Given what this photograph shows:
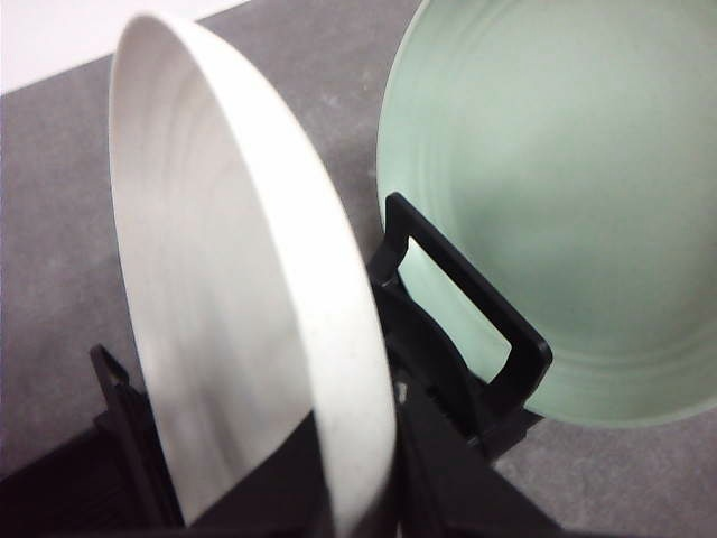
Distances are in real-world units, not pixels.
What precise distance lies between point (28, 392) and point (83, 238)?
0.355 feet

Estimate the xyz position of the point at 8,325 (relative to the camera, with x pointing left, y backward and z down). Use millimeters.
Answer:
(220, -308, 35)

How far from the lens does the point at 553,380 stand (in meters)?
0.225

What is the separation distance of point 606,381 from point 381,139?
163 millimetres

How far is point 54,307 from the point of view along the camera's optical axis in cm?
31.3

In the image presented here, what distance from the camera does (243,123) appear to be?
0.300 ft

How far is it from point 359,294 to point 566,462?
202mm

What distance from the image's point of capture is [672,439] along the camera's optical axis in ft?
0.806

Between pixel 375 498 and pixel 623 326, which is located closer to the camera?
pixel 375 498

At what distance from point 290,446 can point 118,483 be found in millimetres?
203

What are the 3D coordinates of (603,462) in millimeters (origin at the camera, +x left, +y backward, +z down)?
(-109, -242, 92)

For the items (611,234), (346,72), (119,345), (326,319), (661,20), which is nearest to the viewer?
(326,319)

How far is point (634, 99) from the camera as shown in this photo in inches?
7.68

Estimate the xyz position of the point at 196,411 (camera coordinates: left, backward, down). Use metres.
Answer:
(0.076, -0.221, 0.062)

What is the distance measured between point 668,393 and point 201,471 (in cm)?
18.6

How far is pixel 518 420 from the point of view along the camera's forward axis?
23.5cm

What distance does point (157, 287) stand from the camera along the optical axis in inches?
9.03

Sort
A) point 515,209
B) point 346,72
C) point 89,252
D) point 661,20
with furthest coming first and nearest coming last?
1. point 346,72
2. point 89,252
3. point 515,209
4. point 661,20

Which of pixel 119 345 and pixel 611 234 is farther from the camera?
pixel 119 345

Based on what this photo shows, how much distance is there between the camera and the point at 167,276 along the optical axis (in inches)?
8.79

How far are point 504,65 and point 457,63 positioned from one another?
0.025 m

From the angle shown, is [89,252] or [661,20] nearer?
[661,20]

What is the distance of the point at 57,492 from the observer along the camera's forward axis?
0.796ft
